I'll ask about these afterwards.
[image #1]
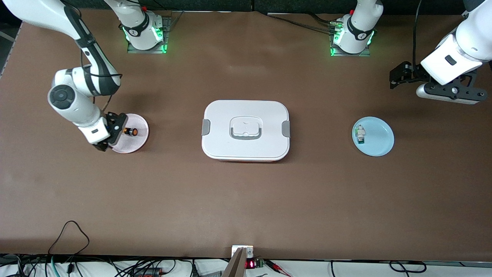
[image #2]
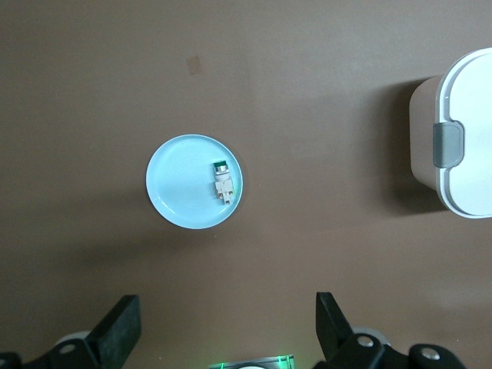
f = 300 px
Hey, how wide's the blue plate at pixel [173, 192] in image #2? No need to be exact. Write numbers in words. nineteen centimetres
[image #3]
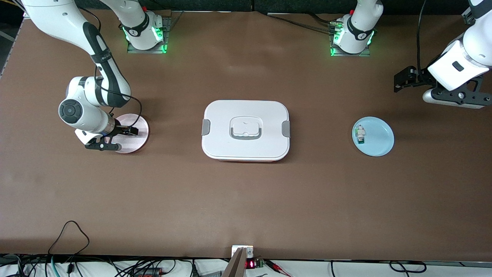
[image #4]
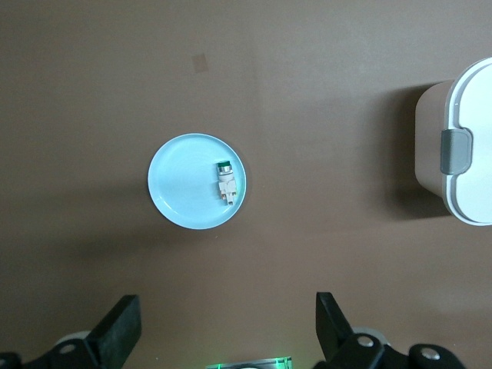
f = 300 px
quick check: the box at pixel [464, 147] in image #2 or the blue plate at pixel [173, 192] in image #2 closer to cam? the box
